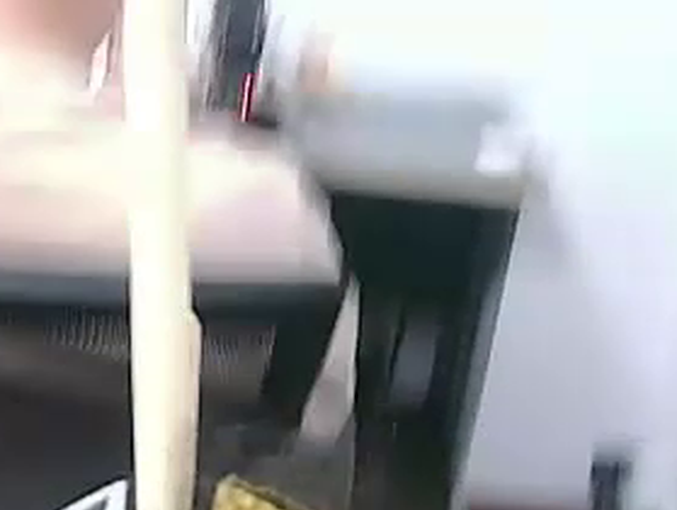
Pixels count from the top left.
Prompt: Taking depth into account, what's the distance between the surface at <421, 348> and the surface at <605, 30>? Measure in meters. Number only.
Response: 0.61

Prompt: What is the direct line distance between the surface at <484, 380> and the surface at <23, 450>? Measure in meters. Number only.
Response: 1.47

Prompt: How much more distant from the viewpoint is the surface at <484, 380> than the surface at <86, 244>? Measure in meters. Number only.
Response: 1.39

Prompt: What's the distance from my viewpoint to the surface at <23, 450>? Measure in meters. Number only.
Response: 0.62

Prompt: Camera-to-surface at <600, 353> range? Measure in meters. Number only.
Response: 2.00

